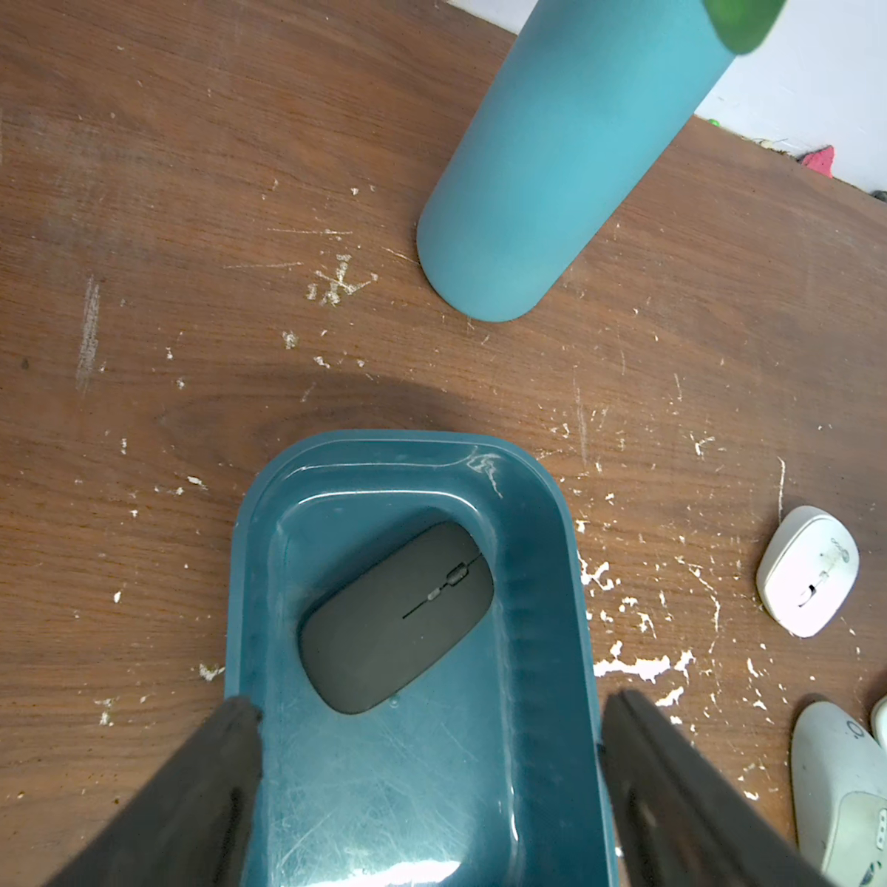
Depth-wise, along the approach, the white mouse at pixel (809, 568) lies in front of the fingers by twenty-two centimetres.
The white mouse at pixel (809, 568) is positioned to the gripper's right.
